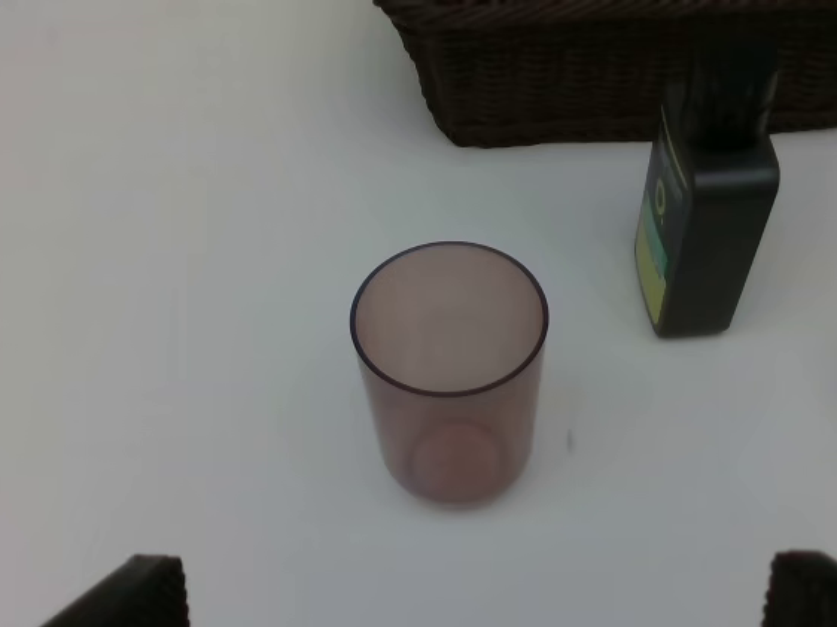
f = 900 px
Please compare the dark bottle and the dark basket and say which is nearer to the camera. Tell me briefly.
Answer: The dark bottle is nearer the lens.
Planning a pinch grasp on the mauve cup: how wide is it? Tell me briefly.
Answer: Maybe 65 millimetres.
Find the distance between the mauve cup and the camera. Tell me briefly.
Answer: Around 362 millimetres.
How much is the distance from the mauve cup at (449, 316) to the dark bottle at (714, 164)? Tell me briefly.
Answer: Roughly 120 millimetres.
